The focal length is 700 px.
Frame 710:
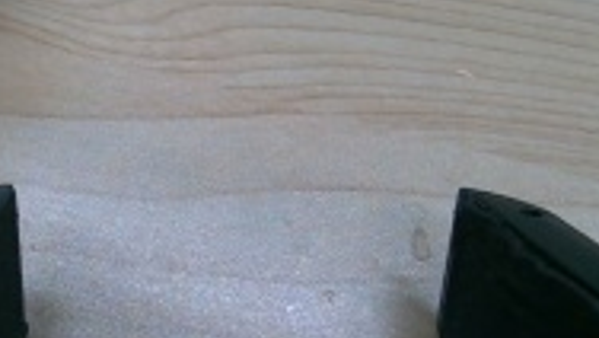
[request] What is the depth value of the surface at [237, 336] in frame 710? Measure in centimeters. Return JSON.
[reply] {"value_cm": 10.3}
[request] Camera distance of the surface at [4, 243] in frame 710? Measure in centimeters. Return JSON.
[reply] {"value_cm": 7.9}
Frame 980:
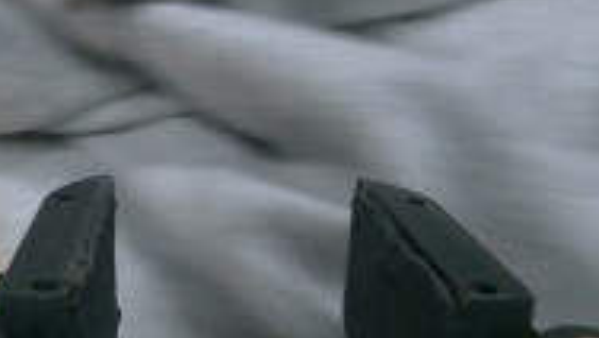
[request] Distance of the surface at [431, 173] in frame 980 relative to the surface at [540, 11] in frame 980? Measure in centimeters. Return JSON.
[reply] {"value_cm": 8.4}
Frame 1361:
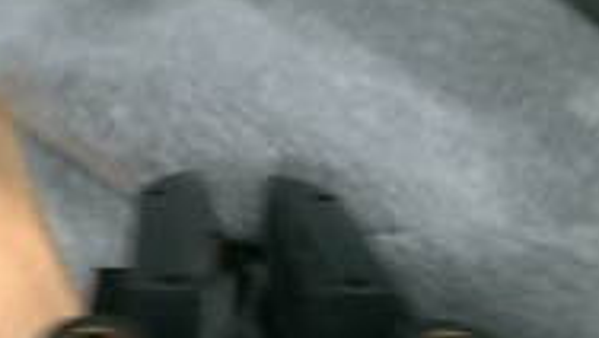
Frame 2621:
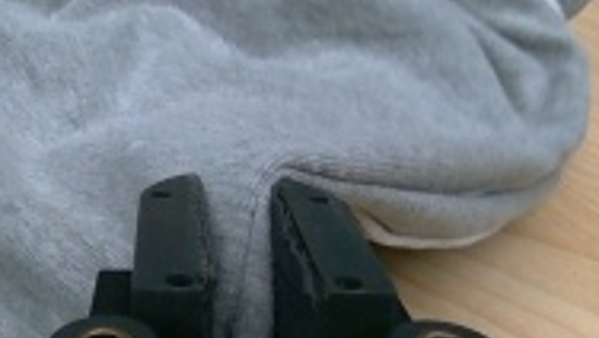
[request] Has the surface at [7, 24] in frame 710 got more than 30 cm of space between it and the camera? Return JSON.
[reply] {"value": false}
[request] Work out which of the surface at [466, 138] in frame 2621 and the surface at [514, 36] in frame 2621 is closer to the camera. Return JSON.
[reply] {"value": "surface at [466, 138] in frame 2621"}
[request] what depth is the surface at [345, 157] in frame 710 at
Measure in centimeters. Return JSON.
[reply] {"value_cm": 12.3}
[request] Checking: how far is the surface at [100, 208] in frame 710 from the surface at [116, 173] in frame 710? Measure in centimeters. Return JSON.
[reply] {"value_cm": 0.7}
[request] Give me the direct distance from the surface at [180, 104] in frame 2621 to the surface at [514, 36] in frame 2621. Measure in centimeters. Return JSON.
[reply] {"value_cm": 10.7}
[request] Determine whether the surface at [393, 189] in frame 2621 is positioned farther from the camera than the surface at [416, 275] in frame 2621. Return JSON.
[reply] {"value": false}
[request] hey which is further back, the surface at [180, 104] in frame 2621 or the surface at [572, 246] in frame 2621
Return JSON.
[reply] {"value": "surface at [572, 246] in frame 2621"}
